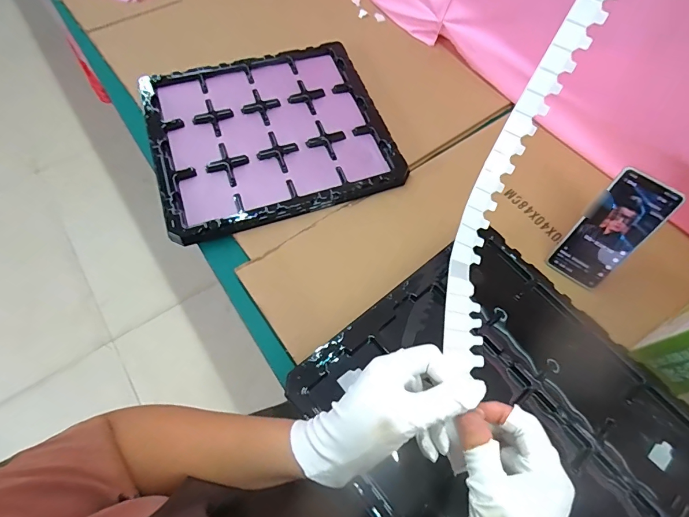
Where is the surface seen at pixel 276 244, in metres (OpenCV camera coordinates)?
(-0.100, -0.020, 0.586)

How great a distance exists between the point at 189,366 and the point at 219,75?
914 millimetres

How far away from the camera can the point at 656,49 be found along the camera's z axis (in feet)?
1.795

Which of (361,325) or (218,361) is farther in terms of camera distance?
(218,361)

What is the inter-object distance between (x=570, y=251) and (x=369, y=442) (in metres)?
0.441

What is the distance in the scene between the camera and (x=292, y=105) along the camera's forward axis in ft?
2.278

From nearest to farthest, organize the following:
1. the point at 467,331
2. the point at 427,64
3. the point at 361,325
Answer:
the point at 467,331, the point at 361,325, the point at 427,64

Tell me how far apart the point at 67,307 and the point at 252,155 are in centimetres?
122.7

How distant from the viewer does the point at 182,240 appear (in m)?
0.570

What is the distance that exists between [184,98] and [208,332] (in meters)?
0.846

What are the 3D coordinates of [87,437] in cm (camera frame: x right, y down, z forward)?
(-21.6, 15.1, 33.5)

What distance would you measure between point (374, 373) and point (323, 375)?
0.146 m

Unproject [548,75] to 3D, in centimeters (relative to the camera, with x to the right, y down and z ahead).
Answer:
(18.8, -16.8, 35.1)

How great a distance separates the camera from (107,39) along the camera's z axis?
30.34 inches

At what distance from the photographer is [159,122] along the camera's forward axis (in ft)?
2.145

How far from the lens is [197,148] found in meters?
0.643

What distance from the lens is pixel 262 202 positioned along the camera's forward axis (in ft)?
1.978

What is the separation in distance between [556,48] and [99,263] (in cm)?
150.8

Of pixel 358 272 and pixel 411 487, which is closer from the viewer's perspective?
pixel 411 487

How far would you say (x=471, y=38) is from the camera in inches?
28.45

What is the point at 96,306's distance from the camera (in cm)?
143.3

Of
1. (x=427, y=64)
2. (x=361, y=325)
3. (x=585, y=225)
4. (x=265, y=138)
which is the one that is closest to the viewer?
(x=361, y=325)

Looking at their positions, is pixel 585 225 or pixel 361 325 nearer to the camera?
pixel 361 325
